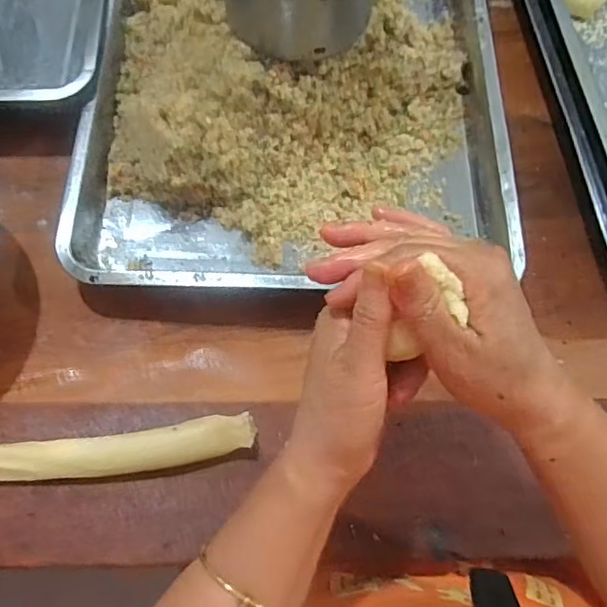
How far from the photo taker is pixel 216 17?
1.711 ft

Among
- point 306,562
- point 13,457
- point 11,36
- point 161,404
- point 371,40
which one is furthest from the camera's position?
point 11,36

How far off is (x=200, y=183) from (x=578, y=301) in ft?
1.18

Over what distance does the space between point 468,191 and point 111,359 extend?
0.36 meters

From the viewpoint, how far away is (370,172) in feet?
1.79

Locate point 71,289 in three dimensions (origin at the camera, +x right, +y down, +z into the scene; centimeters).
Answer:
(-21.0, -1.3, 49.8)

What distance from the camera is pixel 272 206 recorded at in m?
0.53

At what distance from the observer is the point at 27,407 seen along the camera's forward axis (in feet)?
1.49

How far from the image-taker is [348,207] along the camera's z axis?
20.87 inches

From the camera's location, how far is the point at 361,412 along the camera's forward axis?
0.29m

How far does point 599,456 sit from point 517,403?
2.13 inches

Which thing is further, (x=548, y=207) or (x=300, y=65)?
(x=548, y=207)

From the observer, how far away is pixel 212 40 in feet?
1.71

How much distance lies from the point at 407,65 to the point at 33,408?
0.46 m

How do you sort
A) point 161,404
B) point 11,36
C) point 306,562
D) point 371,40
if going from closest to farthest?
point 306,562 → point 161,404 → point 371,40 → point 11,36

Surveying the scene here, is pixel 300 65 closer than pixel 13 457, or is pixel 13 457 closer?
pixel 13 457

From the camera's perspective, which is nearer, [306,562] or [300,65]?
[306,562]

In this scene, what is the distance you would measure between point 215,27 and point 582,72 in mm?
339

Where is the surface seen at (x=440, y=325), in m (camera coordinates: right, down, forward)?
(0.065, 0.010, 0.281)

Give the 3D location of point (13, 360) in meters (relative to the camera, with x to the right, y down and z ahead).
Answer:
(-0.245, 0.047, 0.465)

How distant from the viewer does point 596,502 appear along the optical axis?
1.022 feet

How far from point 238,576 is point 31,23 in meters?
0.59

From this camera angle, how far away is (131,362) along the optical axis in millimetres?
482
